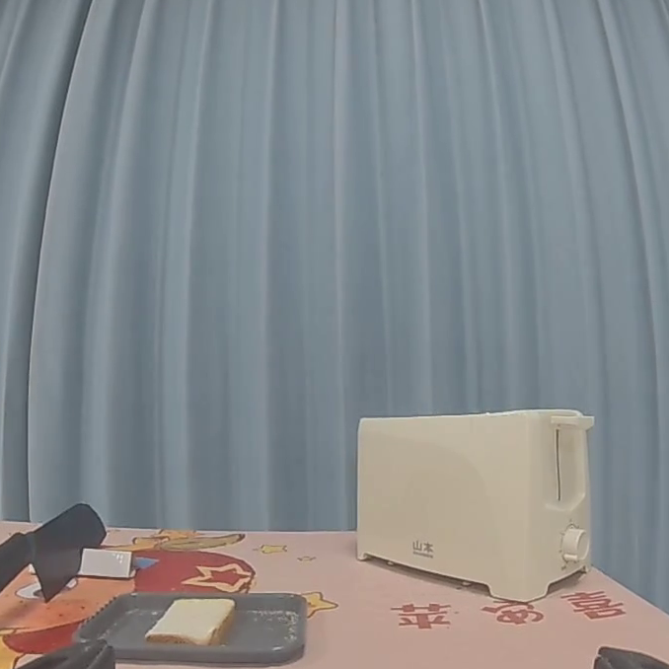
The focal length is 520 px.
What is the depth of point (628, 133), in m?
1.19
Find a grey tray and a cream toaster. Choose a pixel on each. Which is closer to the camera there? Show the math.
Grey tray: at (269, 620), depth ≈ 36.4 cm
Cream toaster: at (480, 498), depth ≈ 42.7 cm
Comparison: 36.4 < 42.7
Closer to the camera: grey tray
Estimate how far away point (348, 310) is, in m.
1.19
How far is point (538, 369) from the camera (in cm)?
118.9
